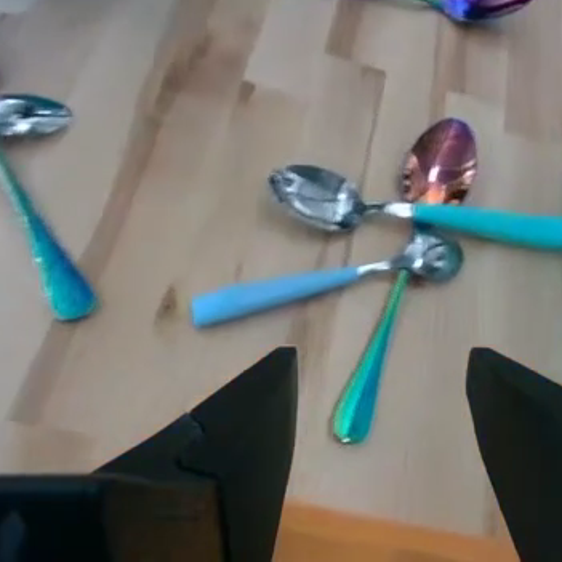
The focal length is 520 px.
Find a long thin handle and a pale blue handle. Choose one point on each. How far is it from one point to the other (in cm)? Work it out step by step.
Long thin handle: pixel (68, 290), depth ≈ 24.5 cm
Pale blue handle: pixel (248, 298), depth ≈ 25.6 cm
Offset across the image ≈ 8.4 cm
Depth offset = 25.6 − 24.5 = 1.1 cm
Total distance = √(offset across the image² + depth offset²) = √(8.4² + 1.1²) = 8.5 cm
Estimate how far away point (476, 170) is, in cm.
31.0
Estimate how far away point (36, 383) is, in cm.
23.0
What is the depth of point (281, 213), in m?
0.290
